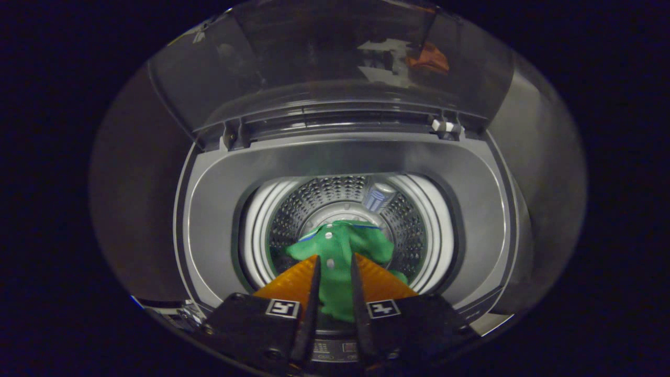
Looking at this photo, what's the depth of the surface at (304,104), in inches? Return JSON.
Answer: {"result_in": 5.5}
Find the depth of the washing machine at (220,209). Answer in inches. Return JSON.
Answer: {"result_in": 6.4}
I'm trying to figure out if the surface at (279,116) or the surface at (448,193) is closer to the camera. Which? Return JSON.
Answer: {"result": "surface at (279,116)"}
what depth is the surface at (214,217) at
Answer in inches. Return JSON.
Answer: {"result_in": 6.1}
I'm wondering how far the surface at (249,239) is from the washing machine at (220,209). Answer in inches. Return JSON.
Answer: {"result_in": 2.4}
